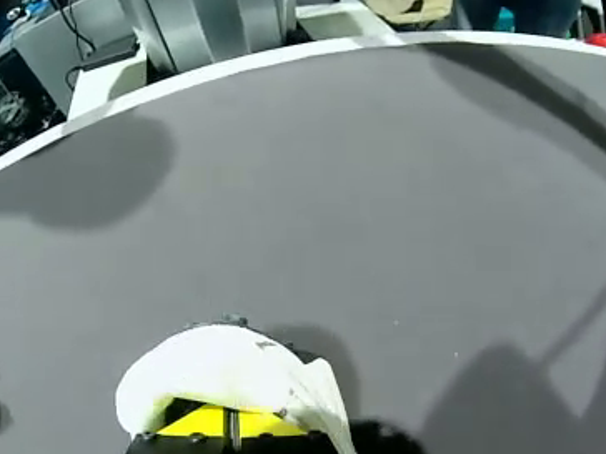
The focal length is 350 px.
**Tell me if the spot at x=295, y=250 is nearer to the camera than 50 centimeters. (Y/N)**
Y

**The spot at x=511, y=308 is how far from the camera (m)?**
0.201 meters

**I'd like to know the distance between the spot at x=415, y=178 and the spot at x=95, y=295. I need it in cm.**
24.9 centimeters

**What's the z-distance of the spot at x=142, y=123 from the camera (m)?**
0.307 meters

